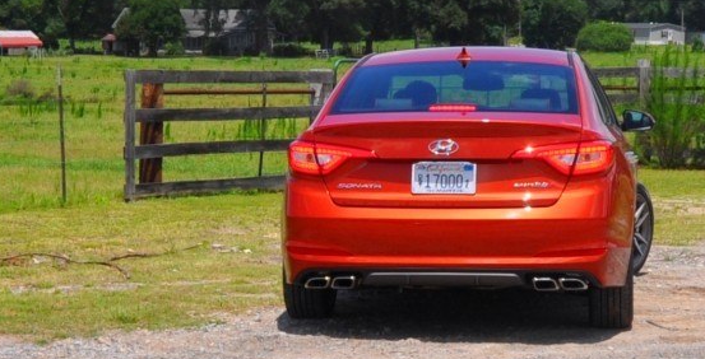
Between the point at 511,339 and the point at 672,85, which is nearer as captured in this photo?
the point at 511,339

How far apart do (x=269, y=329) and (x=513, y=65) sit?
6.84 feet

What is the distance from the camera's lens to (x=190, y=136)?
1142 inches

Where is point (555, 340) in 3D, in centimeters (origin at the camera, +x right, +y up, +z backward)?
(107, -85, -774)

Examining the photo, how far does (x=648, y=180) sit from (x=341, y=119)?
12.6 m

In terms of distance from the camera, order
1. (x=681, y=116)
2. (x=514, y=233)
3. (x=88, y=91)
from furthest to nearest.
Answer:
(x=88, y=91), (x=681, y=116), (x=514, y=233)

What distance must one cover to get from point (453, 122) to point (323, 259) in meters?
1.00

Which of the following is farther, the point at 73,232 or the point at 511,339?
the point at 73,232

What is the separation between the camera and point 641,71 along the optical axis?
73.5 feet

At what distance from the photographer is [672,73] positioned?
72.6 feet

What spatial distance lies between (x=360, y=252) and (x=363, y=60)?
1.62 m

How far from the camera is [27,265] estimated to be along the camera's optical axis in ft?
36.0

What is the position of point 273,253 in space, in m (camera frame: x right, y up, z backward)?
(-0.63, -0.60, -11.69)

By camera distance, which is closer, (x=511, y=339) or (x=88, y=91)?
(x=511, y=339)

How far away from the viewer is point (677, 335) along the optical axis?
7822mm

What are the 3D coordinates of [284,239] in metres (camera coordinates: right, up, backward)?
(-0.37, -0.33, -7.92)

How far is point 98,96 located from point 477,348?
45667 millimetres

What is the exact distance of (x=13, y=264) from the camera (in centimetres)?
1102

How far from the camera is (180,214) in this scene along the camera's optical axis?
14.8 metres

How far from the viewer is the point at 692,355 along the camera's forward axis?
282 inches

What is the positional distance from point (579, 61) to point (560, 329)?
1698 millimetres

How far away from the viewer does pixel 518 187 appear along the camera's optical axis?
747cm

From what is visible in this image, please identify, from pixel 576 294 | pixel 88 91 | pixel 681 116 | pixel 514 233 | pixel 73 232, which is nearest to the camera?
pixel 514 233
